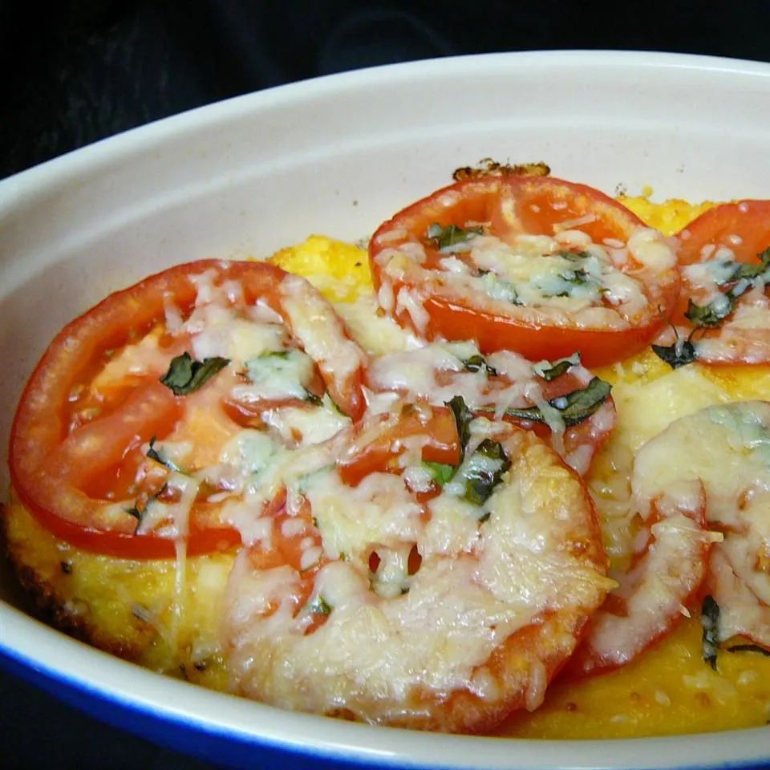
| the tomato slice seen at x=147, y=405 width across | 6.8cm |
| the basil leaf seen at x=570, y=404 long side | 2.2cm |
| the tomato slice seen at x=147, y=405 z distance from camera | 24.8cm |
